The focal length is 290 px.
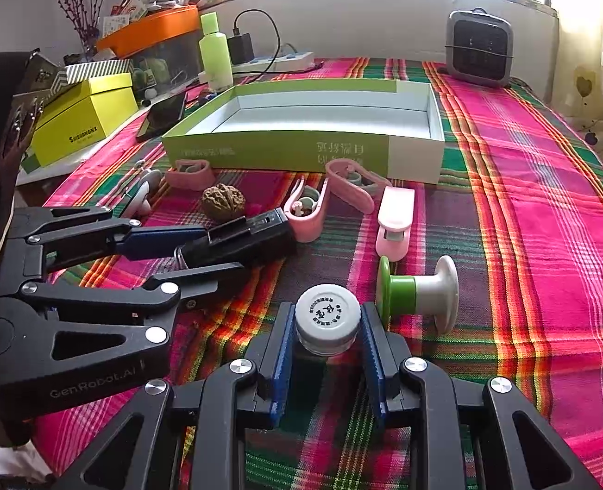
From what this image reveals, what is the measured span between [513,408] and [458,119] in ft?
0.967

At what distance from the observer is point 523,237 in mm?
139

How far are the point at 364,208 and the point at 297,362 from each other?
0.326ft

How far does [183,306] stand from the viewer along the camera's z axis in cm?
11.3

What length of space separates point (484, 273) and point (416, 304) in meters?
0.059

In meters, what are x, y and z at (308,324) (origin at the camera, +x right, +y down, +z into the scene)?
(0.002, 0.031, 0.108)

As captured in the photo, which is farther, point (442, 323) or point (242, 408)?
point (442, 323)

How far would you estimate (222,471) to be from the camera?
0.142 ft

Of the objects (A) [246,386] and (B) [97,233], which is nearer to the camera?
(A) [246,386]

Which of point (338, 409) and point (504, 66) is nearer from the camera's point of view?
point (338, 409)

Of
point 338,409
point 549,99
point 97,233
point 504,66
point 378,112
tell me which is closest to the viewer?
point 338,409

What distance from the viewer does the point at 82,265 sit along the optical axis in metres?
0.187

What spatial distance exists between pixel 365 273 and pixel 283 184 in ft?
0.326

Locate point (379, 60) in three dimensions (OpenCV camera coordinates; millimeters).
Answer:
(156, -387, 491)

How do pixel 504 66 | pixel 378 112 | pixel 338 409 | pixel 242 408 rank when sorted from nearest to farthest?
pixel 242 408 → pixel 338 409 → pixel 378 112 → pixel 504 66

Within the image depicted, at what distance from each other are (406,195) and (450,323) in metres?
0.078

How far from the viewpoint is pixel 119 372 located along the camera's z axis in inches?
2.68

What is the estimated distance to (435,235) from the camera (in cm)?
15.3

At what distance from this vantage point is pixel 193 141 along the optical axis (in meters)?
0.220

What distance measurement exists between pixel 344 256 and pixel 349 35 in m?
0.647

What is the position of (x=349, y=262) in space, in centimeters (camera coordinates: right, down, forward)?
(2.6, 1.0, 15.0)

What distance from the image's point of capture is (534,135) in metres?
0.226

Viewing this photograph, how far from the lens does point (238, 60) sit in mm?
507
